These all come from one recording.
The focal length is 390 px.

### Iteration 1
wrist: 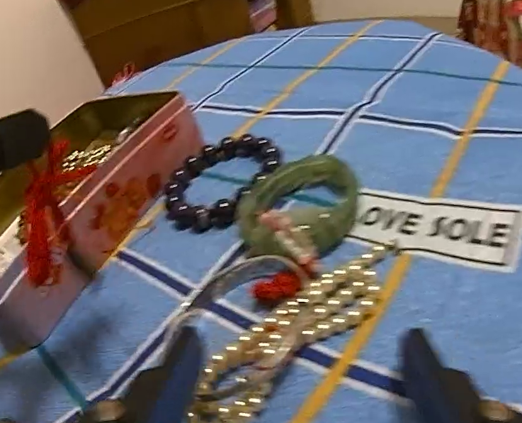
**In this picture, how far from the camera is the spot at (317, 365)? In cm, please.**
13.5


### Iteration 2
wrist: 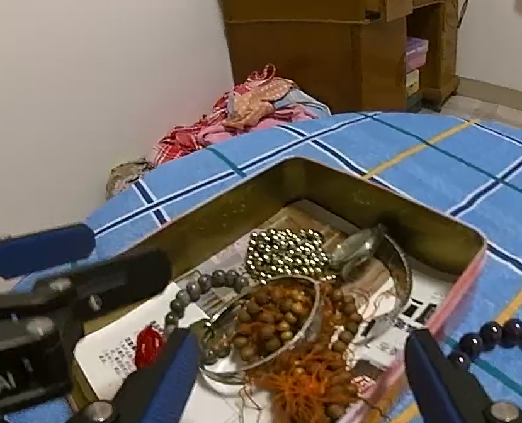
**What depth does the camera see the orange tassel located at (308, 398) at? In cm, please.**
14.4

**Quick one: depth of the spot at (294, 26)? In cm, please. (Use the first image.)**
185.0

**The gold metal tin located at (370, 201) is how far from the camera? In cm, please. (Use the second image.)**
23.2

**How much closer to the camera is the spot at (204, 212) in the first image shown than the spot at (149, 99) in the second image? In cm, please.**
100.3

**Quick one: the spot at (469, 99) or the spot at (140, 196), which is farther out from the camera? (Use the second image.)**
spot at (469, 99)

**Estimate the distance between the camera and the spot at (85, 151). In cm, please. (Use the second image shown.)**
110.1

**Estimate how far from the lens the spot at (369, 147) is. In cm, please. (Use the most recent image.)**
33.6

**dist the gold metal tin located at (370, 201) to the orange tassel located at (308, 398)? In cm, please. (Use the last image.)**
13.0

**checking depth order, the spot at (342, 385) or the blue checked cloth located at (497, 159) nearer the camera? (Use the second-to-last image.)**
spot at (342, 385)

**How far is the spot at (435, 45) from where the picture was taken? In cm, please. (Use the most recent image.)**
157.7

